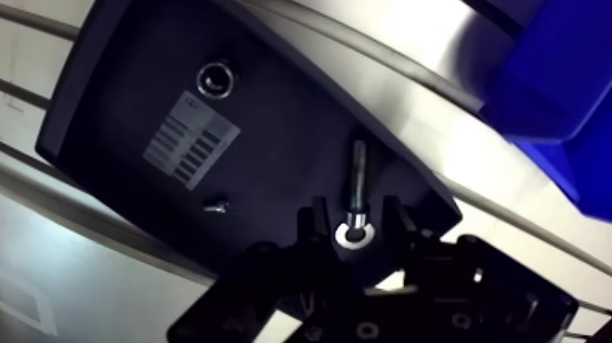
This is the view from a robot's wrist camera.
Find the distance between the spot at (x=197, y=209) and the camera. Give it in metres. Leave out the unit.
0.206
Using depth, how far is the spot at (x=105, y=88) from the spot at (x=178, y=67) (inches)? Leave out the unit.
1.8
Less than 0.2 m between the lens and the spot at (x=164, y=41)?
Yes
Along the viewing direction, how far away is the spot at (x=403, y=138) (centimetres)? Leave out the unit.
19.2
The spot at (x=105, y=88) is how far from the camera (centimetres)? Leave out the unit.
16.6
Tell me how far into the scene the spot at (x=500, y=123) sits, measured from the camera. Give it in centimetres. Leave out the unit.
14.8
